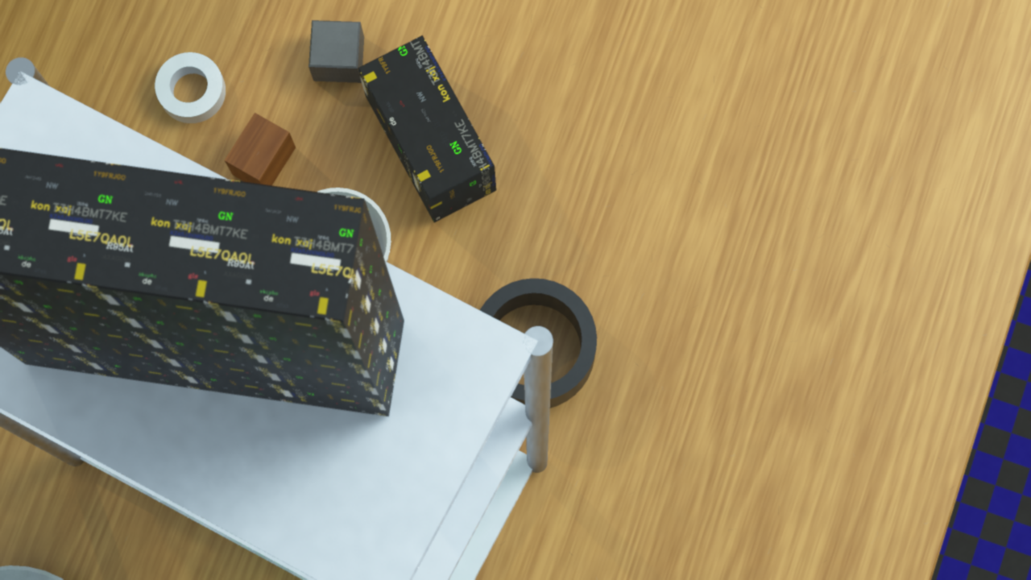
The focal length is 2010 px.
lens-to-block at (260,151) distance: 1.6m
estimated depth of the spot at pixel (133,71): 1.7m
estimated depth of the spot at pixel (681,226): 1.7m
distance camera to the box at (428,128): 1.6m
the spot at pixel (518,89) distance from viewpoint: 1.7m
